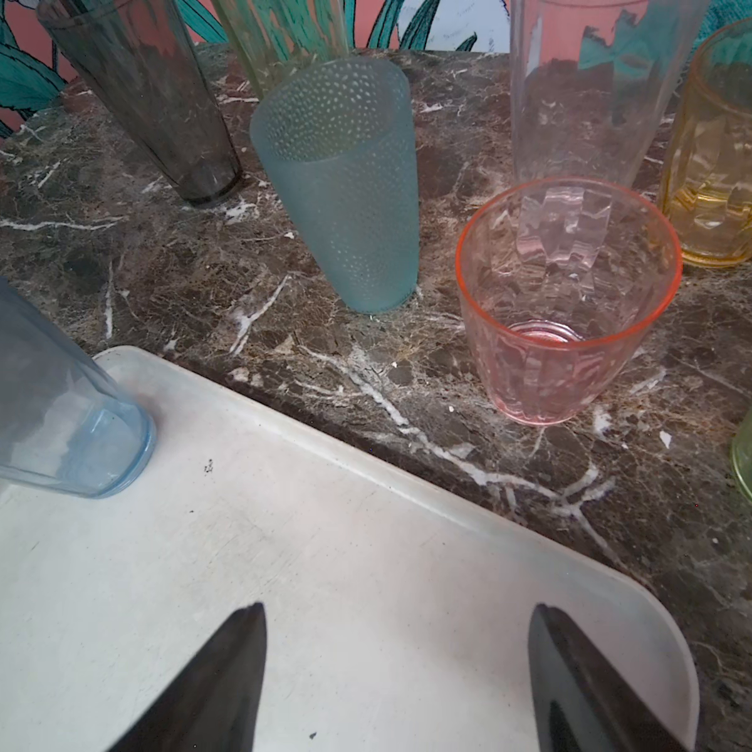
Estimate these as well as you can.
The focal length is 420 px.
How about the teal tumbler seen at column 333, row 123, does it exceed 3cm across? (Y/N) Y.
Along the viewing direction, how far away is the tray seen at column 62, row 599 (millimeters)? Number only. 233
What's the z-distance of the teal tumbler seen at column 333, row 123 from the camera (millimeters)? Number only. 231
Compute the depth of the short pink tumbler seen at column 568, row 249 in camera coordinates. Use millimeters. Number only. 205
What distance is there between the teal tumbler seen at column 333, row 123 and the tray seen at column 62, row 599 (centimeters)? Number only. 28.6
